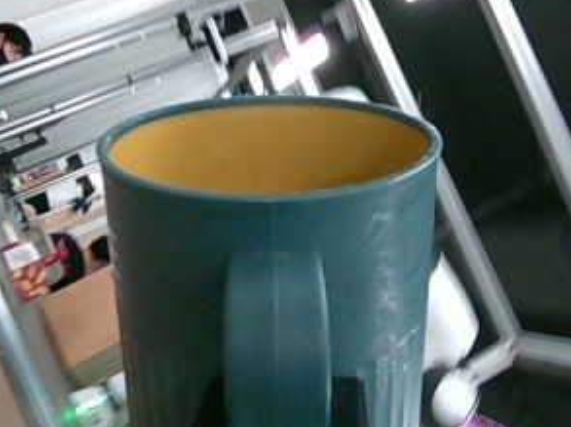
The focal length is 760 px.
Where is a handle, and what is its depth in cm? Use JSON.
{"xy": [275, 291], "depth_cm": 13.2}
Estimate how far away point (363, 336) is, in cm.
14.9
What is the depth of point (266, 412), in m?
0.124
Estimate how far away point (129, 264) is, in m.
0.156
